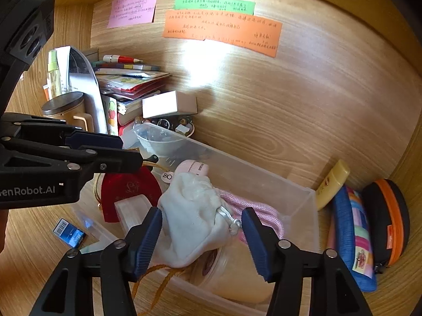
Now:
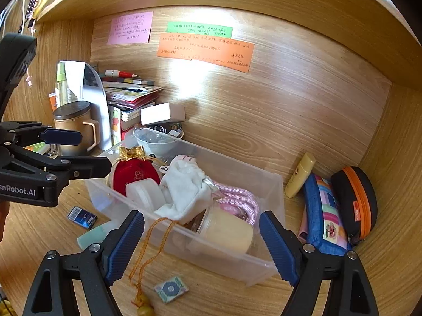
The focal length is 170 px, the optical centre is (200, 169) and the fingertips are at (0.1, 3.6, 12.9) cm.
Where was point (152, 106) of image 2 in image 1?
[156, 95]
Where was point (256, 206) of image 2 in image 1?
[280, 227]
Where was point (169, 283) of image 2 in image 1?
out of view
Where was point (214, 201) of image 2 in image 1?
[231, 235]
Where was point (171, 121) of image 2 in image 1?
[180, 114]
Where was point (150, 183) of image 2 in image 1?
[144, 204]
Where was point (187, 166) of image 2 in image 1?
[195, 184]
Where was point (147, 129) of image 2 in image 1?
[148, 124]
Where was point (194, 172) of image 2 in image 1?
[205, 197]
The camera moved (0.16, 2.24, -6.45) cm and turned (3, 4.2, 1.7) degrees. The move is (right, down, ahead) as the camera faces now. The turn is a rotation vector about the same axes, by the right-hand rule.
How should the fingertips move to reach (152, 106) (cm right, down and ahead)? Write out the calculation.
Same point in image 1: (156, 95)
Lens distortion: small
With the camera's turn undone = (156, 95) rotated by (-3, -4.2, -1.7) degrees = (141, 105)
Parallax in x = 141 − 152 = -11 px
Pixels from centre = 141 − 200 = -59 px
Depth = (focal length × move right − pixels from centre × move ahead) / parallax = (170 × 0.16 − (-59) × (-6.45)) / (-11) = (27.2 − 380.55) / (-11) = -353.35 / (-11) = 32.1 cm
Right of the camera ≈ -9.8 cm
Down from the camera ≈ -12.8 cm
Offset = (right, down, depth) − fingertips = (-9.8, -12.8, 32.1) − (0.1, 3.6, 12.9) = (-9.9, -16.4, 19.2) cm
If I closed now, would that point be between the fingertips? no
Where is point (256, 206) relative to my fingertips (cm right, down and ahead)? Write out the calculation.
Same point in image 1: (280, 227)
Lens distortion: too large to triangulate
Depth by eye ≈ 25.7 cm
Right of the camera ≈ 8.9 cm
Down from the camera ≈ 5.9 cm
Offset = (right, down, depth) − fingertips = (8.9, 5.9, 25.7) − (0.1, 3.6, 12.9) = (8.8, 2.3, 12.8) cm
If I closed now, would that point be between the fingertips? no
